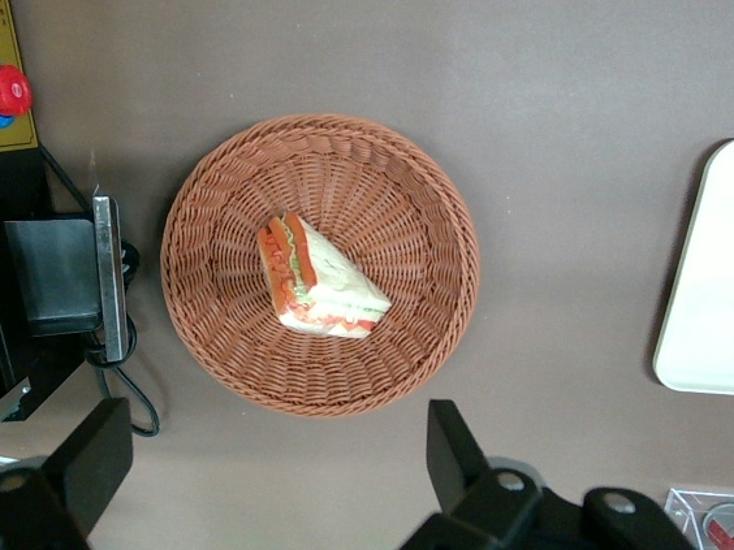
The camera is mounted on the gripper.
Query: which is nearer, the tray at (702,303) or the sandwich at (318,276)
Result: the sandwich
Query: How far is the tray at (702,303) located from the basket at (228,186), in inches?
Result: 19.5 in
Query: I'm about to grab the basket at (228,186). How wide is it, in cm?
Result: 29.4 cm
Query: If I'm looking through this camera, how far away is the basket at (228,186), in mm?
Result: 482 mm
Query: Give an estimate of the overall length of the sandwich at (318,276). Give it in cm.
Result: 14.2 cm
